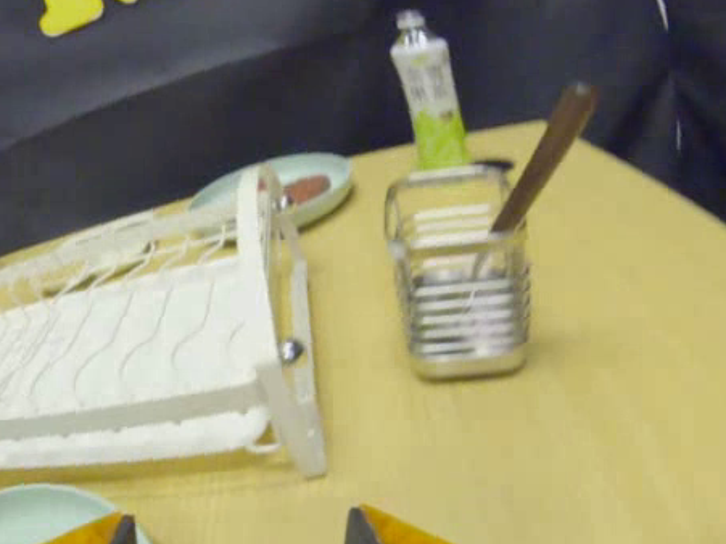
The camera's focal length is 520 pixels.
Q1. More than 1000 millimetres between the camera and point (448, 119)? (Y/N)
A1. N

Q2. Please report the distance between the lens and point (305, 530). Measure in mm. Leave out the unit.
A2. 204

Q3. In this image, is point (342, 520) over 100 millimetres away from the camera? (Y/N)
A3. Y

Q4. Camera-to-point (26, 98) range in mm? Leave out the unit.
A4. 664

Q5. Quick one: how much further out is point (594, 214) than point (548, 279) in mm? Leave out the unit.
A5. 67

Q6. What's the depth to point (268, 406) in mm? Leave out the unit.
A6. 206

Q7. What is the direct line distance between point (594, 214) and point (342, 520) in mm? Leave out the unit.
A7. 350

